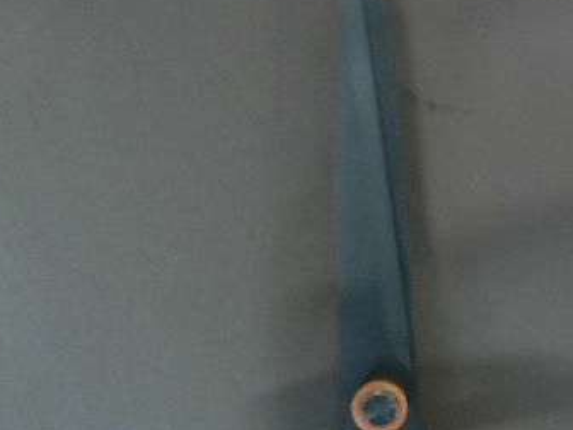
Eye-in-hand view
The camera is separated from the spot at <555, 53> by 14.0 cm.
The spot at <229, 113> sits 14.9 cm from the camera.
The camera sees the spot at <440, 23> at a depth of 14.2 cm.
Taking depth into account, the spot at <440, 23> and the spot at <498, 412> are 7.7 cm apart.
